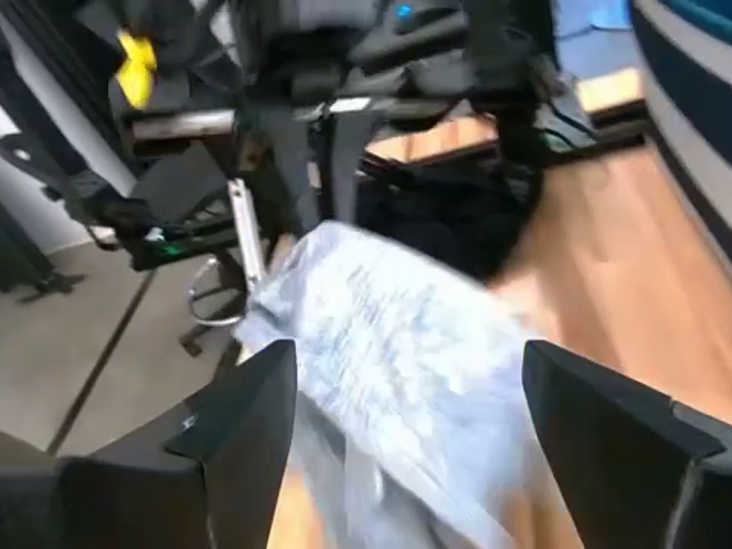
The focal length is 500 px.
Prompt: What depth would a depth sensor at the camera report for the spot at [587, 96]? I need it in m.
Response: The distance between the lens and the spot at [587, 96] is 0.663 meters.

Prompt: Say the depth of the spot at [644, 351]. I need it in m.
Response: Along the camera's viewing axis, the spot at [644, 351] is 0.407 meters out.

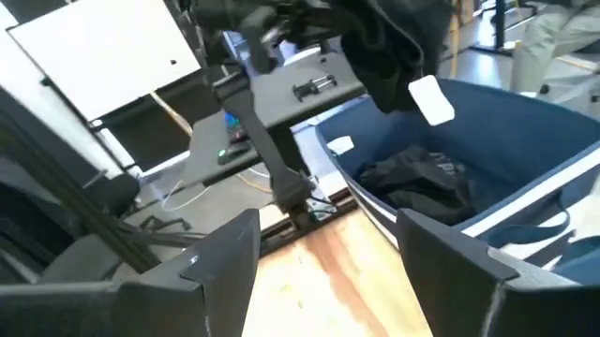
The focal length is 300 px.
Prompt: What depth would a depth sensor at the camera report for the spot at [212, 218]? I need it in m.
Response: The distance between the lens and the spot at [212, 218] is 2.431 meters.

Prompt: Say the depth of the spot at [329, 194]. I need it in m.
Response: Along the camera's viewing axis, the spot at [329, 194] is 0.839 meters out.

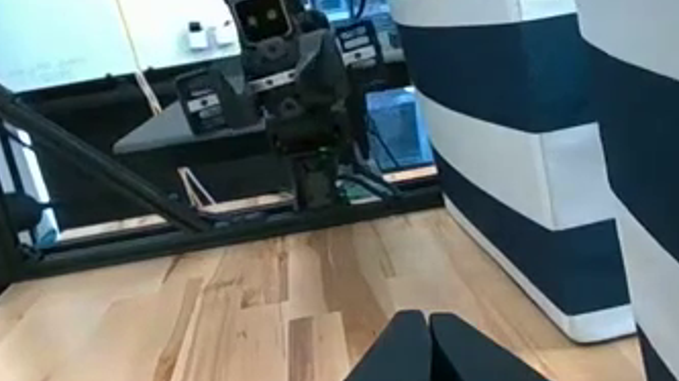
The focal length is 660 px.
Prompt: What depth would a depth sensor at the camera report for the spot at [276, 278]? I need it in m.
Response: The distance between the lens and the spot at [276, 278] is 0.654 meters.

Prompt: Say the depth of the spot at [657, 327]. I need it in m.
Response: Along the camera's viewing axis, the spot at [657, 327] is 0.253 meters out.

